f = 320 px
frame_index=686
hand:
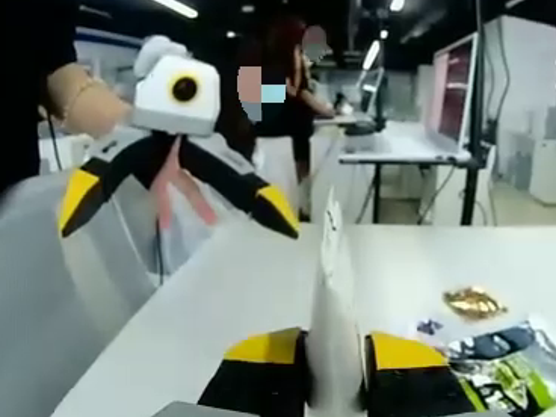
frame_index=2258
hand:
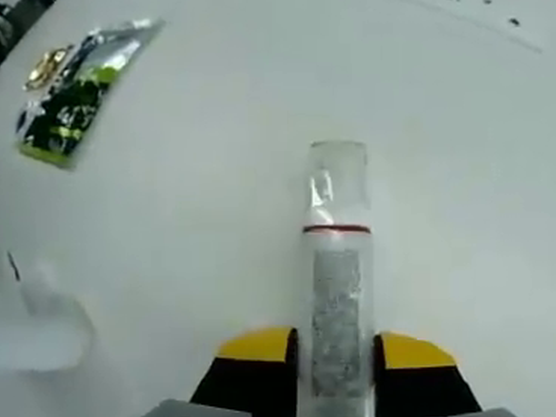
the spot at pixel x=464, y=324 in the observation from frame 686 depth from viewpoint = 11.1 in.
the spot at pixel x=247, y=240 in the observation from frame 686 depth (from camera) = 20.8 in.
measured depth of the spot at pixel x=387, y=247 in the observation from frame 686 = 19.0 in.
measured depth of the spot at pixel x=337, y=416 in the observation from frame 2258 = 3.7 in.
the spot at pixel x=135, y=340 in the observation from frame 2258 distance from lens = 6.1 in.
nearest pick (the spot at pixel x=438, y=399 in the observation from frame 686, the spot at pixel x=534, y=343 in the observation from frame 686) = The spot at pixel x=438, y=399 in the observation from frame 686.
